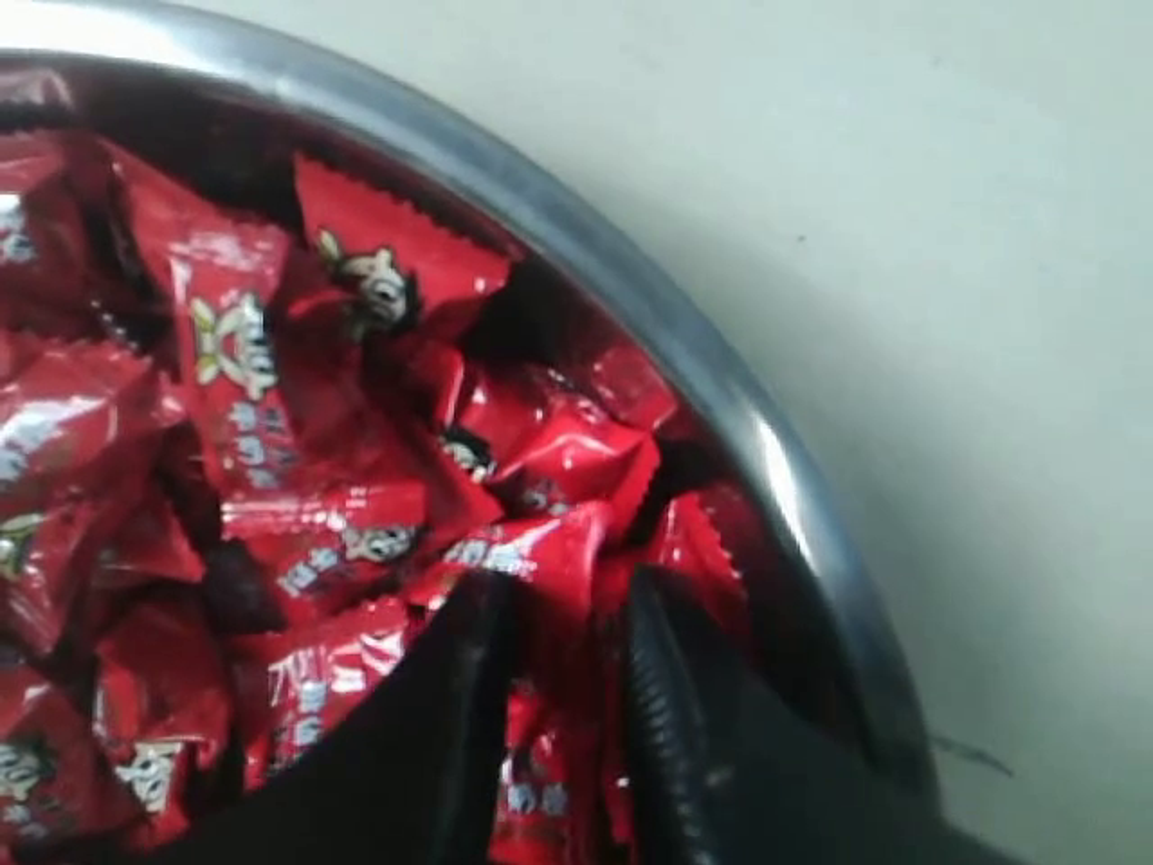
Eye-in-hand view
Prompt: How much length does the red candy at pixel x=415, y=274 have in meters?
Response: 0.026

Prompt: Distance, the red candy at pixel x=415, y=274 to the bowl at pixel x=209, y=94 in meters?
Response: 0.032

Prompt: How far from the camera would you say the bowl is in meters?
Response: 0.108

